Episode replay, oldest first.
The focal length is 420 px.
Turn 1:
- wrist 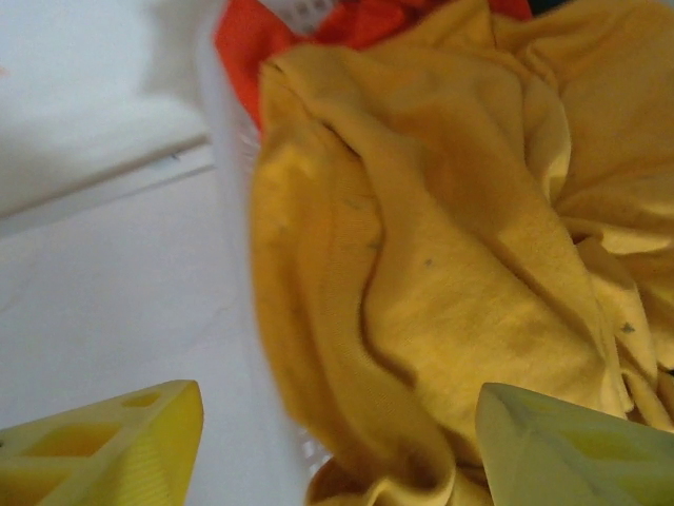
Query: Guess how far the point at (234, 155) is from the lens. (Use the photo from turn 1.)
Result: Looks like 8.4 inches.
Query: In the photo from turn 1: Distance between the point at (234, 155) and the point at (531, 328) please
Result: Close to 6.3 inches.
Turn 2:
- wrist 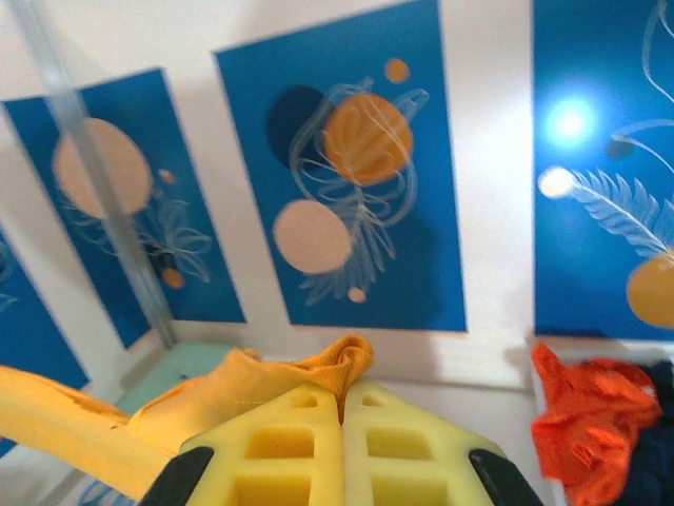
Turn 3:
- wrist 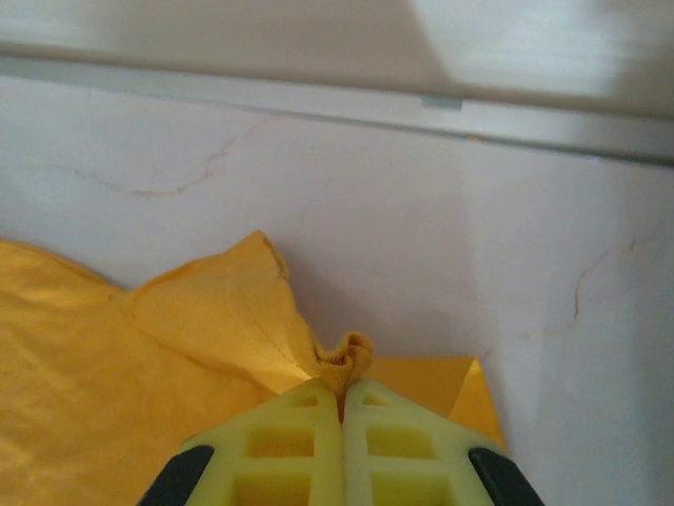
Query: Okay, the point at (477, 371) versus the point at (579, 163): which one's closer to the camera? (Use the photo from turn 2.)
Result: The point at (579, 163).
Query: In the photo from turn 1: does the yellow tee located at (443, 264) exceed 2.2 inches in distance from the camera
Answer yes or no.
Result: Yes.
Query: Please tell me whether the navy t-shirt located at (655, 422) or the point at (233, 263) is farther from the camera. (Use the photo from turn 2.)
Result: The point at (233, 263).
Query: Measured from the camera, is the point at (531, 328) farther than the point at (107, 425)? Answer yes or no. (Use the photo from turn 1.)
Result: Yes.
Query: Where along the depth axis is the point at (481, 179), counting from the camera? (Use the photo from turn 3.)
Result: I'd estimate 8.7 inches.
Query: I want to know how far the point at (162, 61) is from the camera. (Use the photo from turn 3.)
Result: About 10.9 inches from the camera.
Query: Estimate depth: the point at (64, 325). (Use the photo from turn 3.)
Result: Depth: 10.0 inches.
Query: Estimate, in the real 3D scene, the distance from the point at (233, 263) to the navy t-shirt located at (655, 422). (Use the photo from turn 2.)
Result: About 33.1 inches, straight-line.
